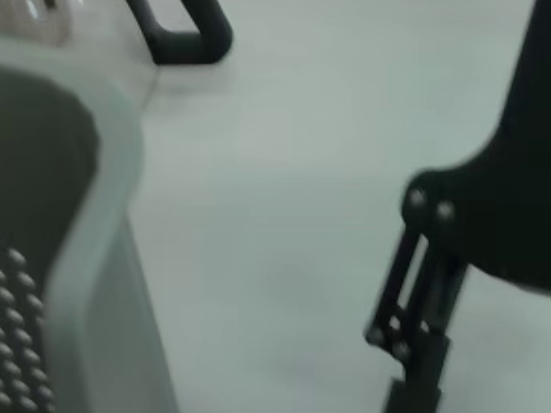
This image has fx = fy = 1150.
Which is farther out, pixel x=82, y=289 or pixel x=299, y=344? Pixel x=299, y=344.
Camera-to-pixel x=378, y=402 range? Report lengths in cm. 43.3 cm.
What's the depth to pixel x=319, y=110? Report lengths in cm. 55.1 cm.
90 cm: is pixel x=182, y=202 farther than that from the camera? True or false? False.
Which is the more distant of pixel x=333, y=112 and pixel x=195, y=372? Pixel x=333, y=112.
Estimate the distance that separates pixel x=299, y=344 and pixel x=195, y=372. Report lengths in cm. 4.2 cm.
